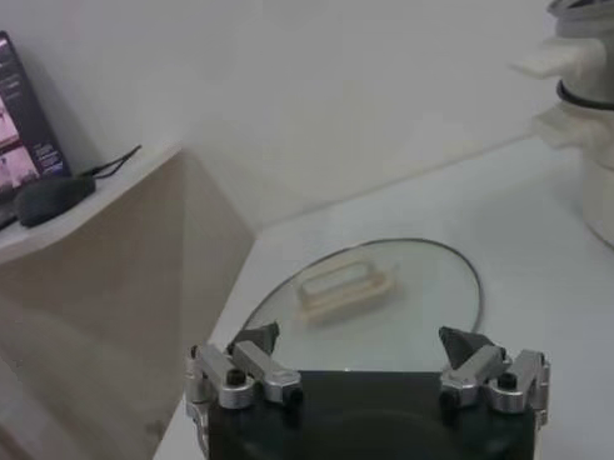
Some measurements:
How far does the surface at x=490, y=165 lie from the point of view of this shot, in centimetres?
61.5 cm

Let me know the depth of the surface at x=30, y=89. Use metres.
0.688 m

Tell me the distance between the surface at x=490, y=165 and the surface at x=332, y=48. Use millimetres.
306 mm

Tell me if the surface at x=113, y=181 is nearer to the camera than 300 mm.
no

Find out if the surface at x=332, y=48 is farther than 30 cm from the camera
yes

